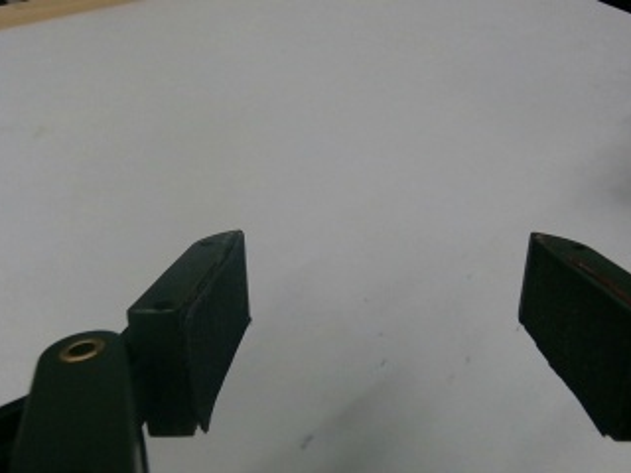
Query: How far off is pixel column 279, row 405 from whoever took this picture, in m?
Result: Approximately 0.138 m.
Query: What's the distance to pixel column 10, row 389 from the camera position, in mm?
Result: Approximately 141 mm.
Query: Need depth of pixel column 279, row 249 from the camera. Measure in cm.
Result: Approximately 17.7 cm.
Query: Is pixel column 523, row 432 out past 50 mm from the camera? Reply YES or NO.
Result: YES.
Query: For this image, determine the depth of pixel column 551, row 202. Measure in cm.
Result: Approximately 19.5 cm.
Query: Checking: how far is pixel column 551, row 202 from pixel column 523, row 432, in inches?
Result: Approximately 4.4 in.
